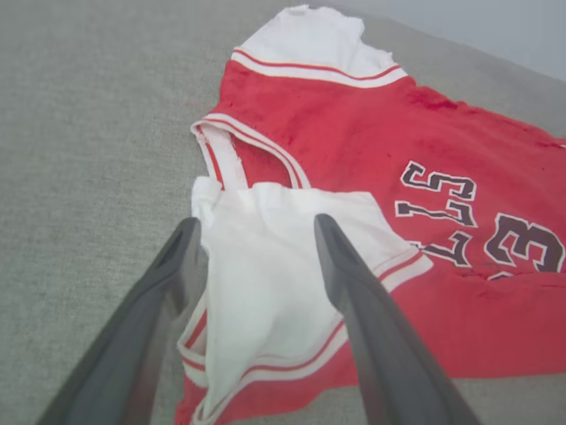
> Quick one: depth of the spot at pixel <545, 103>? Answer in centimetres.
38.4 centimetres
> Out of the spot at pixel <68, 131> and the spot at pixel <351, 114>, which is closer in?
The spot at pixel <68, 131>
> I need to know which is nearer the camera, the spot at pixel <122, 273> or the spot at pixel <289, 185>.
The spot at pixel <122, 273>
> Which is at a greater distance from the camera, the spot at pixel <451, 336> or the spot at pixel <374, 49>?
The spot at pixel <374, 49>
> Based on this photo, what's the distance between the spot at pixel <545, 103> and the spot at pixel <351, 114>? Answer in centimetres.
34.1 centimetres
